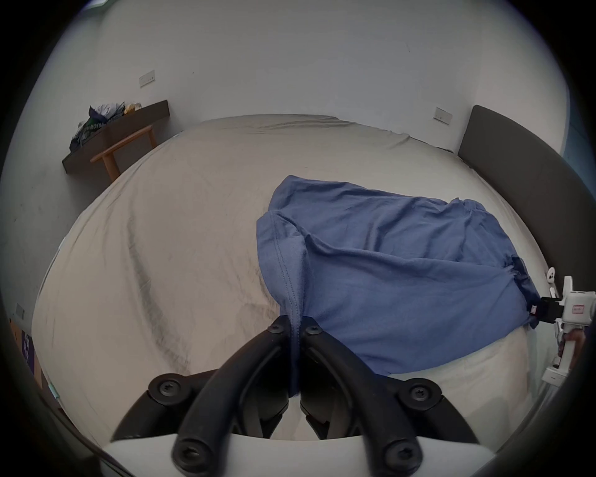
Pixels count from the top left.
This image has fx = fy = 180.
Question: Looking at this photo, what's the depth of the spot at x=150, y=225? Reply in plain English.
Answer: I'd say 26.0 cm.

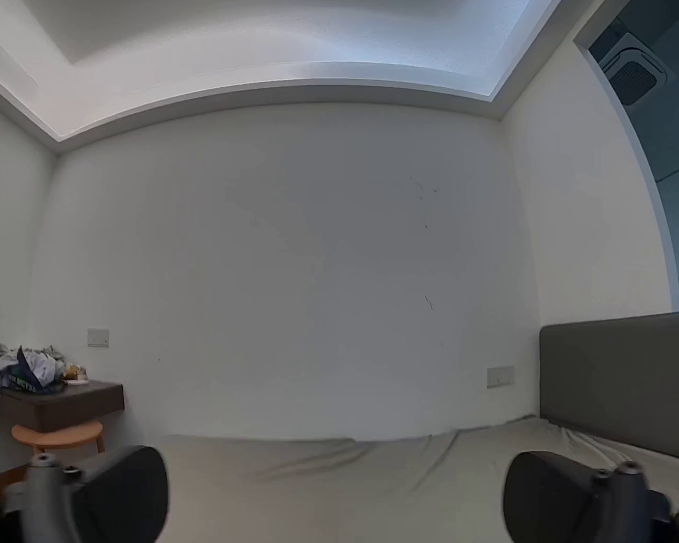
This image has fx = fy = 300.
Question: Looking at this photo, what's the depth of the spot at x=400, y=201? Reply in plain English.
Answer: I'd say 151.2 cm.

